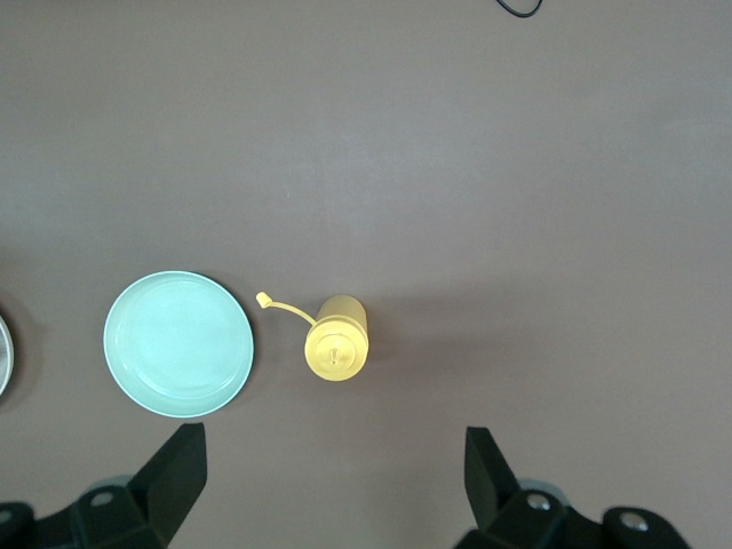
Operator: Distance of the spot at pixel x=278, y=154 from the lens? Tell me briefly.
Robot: Depth: 571 mm.
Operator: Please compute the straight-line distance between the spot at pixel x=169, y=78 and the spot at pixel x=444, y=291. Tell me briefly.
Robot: 448 mm or so.
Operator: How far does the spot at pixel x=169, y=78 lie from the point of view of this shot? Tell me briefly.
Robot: Roughly 561 mm from the viewpoint.
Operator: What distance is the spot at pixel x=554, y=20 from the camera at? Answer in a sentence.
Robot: The spot at pixel x=554, y=20 sits about 547 mm away.
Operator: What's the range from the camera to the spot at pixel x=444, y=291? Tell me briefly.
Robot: 588 mm, roughly.
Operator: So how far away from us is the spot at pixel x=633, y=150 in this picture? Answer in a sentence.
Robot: It's 564 mm away.
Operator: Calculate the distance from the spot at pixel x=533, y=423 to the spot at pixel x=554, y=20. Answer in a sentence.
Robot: The distance is about 527 mm.
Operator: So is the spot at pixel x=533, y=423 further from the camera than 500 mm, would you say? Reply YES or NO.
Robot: YES
